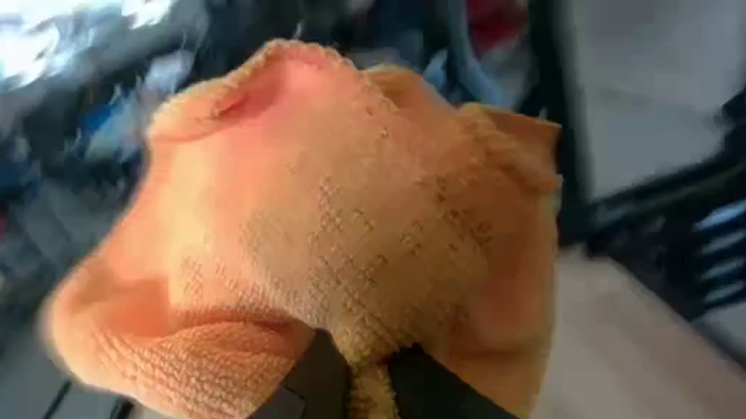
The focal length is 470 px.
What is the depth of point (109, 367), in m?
0.11
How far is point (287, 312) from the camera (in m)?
0.10
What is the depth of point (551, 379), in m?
0.51
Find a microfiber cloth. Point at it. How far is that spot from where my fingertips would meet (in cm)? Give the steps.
Where the fingertips would meet: at (354, 346), depth ≈ 11.0 cm
Microfiber cloth: at (341, 210), depth ≈ 9.3 cm
Ahead = object depth − fingertip depth = 9.3 − 11.0 = -1.7 cm
Right of the fingertips ≈ -0.4 cm
Down from the fingertips ≈ -3.0 cm
Distance = √(ahead² + right² + down²) = √((-1.7)² + (-0.4)² + (-3.0)²) = 3.5 cm
